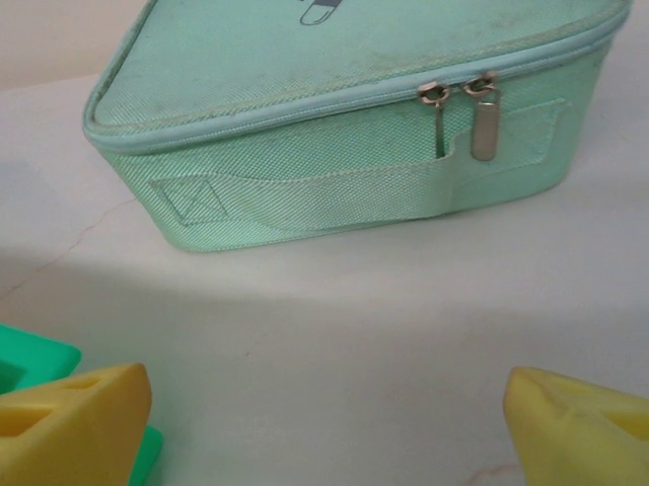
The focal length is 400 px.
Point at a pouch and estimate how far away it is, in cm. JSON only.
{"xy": [335, 151], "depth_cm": 17.7}
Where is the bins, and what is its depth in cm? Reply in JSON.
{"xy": [30, 358], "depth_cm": 11.9}
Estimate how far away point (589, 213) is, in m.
0.198
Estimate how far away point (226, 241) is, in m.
0.227
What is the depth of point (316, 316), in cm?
19.6
